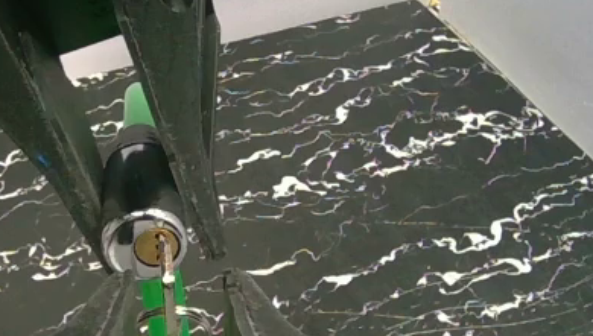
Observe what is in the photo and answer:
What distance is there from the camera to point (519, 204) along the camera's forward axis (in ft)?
2.50

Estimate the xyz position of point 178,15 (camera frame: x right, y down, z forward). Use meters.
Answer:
(-0.031, -0.039, 0.171)

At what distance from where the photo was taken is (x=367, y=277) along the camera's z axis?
0.66m

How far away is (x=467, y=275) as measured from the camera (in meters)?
0.68

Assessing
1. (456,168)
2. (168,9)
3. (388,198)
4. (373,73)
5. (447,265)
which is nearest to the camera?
(168,9)

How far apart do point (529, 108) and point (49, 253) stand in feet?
2.03

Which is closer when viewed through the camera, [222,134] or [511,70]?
[222,134]

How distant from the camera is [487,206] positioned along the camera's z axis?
75.2 cm

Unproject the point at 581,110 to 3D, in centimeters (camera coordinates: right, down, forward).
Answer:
(32.7, -6.6, 83.6)

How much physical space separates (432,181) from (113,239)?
61.3 centimetres

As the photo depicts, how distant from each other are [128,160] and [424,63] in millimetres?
784

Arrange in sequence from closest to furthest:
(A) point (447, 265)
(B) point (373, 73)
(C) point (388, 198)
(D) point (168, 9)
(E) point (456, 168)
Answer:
1. (D) point (168, 9)
2. (A) point (447, 265)
3. (C) point (388, 198)
4. (E) point (456, 168)
5. (B) point (373, 73)

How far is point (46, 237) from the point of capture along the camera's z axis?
0.67m

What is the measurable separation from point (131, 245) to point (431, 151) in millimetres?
649

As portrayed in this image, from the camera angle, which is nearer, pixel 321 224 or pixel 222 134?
pixel 321 224

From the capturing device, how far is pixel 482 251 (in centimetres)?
70.3

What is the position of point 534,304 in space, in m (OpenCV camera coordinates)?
(0.221, 0.130, 0.661)

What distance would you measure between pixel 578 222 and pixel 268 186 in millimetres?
331

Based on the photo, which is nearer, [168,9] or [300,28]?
[168,9]

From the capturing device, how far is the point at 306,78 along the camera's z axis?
88.4cm

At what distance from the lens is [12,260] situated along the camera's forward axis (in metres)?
0.64

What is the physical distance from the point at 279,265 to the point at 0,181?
1.104ft

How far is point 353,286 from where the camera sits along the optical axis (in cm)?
64.6
